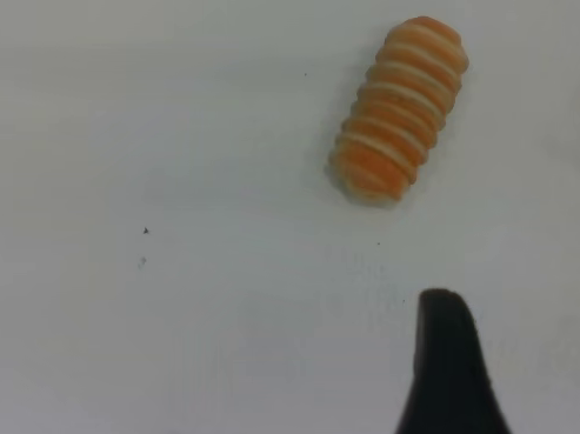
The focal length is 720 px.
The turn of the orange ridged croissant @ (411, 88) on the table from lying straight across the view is 65°.
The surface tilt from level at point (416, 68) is 8°.
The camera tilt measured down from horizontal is 68°.
